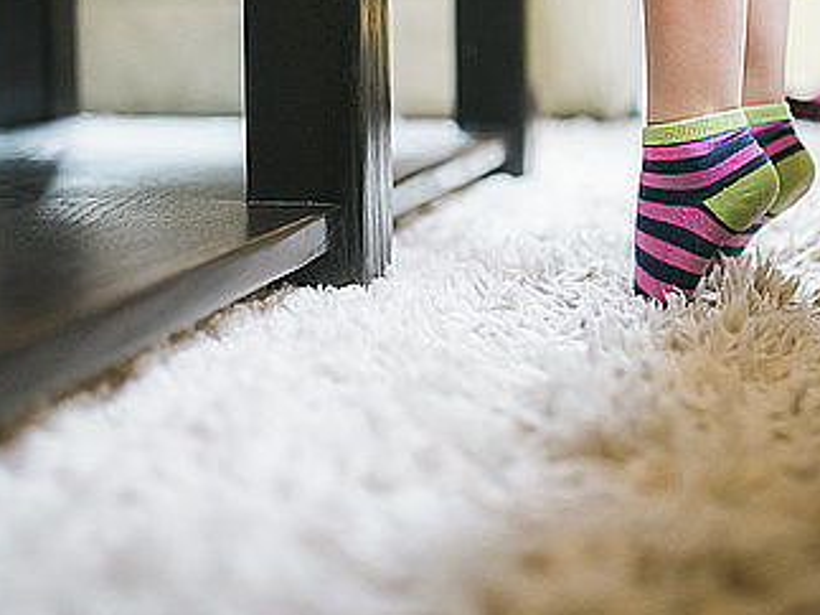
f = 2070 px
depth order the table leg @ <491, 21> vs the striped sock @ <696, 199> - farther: the table leg
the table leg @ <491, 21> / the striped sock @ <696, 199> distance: 2.2 feet
